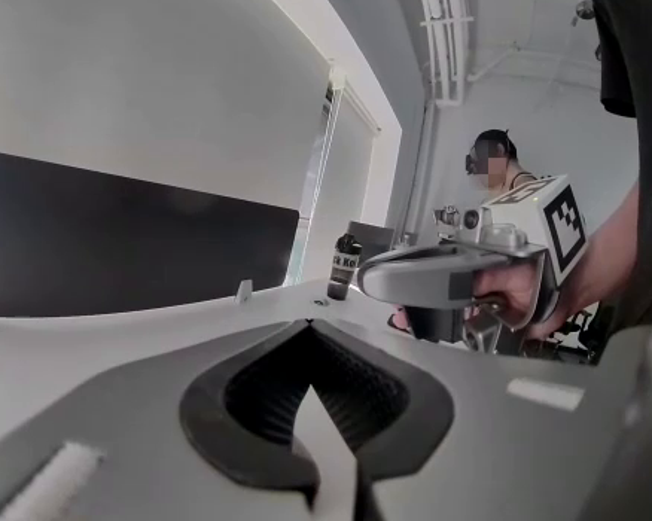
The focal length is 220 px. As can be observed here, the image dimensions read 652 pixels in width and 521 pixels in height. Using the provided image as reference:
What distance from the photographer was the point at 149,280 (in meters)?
0.345

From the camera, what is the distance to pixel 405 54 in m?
1.429

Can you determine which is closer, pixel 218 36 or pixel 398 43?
pixel 218 36

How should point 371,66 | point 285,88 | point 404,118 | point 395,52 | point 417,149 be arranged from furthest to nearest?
point 417,149 → point 404,118 → point 395,52 → point 371,66 → point 285,88

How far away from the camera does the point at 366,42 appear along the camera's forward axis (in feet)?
2.679

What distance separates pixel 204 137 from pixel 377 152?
1.476 metres

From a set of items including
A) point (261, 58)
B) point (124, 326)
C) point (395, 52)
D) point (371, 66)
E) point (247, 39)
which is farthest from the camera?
point (395, 52)

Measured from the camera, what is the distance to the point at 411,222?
266.8 cm

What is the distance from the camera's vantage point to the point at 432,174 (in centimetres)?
279.8

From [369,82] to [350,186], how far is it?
67.0 centimetres

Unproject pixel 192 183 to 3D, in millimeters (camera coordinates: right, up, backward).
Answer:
(-369, 200, -534)

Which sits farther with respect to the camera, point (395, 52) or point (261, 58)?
point (395, 52)

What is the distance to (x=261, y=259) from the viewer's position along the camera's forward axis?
0.576m

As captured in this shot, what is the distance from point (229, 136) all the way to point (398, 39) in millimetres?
1735

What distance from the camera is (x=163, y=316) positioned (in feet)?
1.266

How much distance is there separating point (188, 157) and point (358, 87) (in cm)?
109.0

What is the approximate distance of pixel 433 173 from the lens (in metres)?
2.790

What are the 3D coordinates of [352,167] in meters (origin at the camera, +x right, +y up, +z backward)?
(0.180, 0.616, -1.404)

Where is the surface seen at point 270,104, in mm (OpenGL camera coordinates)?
(-197, 545, -656)

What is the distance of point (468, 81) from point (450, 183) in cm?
153.0

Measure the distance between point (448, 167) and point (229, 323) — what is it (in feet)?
10.708

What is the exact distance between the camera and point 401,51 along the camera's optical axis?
4.346 ft

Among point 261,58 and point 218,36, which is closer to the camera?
point 218,36
